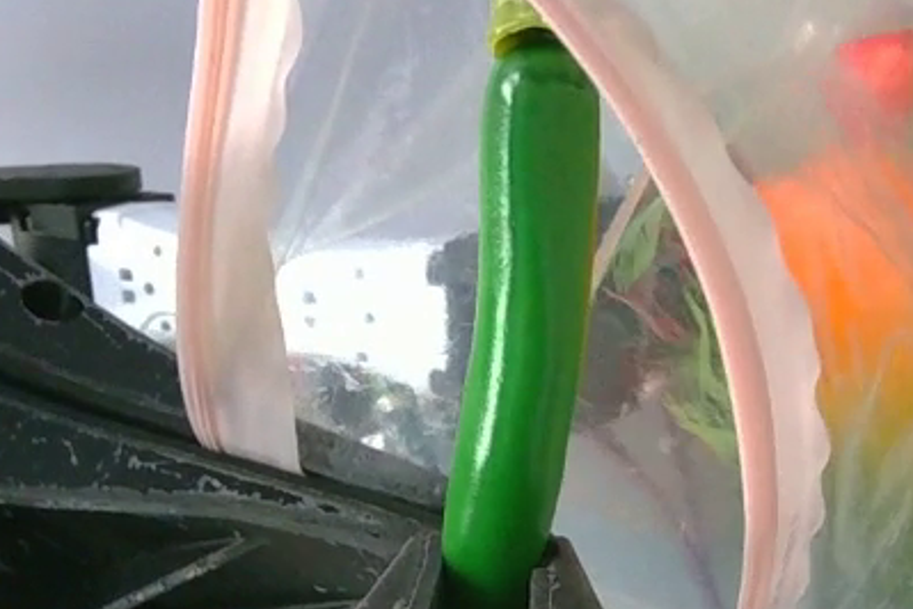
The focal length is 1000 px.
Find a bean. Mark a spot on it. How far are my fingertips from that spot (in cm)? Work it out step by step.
Where the fingertips would meet: at (494, 549), depth ≈ 14.9 cm
Bean: at (518, 335), depth ≈ 11.7 cm
Ahead = object depth - fingertip depth = 11.7 - 14.9 = -3.2 cm
Right of the fingertips ≈ 0.4 cm
Down from the fingertips ≈ -2.9 cm
Straight-line distance = sqrt(ahead^2 + right^2 + down^2) = sqrt((-3.2)^2 + 0.4^2 + (-2.9)^2) = 4.3 cm
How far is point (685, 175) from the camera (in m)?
0.11
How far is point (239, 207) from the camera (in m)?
0.15
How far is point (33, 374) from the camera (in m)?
0.15
